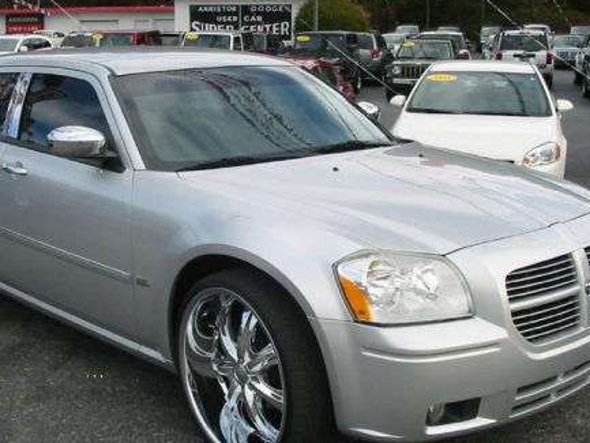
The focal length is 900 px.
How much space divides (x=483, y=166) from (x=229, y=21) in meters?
28.9

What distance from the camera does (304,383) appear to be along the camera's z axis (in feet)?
10.5

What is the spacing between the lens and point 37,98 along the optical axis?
4761mm

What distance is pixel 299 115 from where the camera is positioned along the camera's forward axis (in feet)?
15.4

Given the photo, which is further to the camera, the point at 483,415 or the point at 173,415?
the point at 173,415

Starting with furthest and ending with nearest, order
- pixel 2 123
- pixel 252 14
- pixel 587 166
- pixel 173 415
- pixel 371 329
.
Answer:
pixel 252 14
pixel 587 166
pixel 2 123
pixel 173 415
pixel 371 329

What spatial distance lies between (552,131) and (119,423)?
6.40 metres

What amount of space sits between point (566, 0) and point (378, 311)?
81123 millimetres

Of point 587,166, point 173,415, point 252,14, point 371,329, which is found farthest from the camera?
point 252,14

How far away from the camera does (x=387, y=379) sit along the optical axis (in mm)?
3084

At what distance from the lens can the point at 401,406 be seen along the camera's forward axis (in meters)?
3.11

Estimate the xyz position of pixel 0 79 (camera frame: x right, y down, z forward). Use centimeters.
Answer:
(-171, -82, 514)

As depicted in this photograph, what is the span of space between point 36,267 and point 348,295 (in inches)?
80.7

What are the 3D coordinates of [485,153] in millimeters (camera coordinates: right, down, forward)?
(1840, -658, 8792)

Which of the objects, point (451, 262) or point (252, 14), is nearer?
point (451, 262)

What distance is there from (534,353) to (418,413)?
49 cm

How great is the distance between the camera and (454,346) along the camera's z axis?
3.09 metres

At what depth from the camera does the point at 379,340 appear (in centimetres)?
307

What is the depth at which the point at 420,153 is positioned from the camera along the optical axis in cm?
467

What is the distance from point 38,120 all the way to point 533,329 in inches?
109

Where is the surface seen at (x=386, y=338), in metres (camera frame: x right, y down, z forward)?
(0.31, 0.40, 3.07)

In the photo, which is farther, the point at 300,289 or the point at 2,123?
the point at 2,123

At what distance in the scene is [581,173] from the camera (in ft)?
38.5
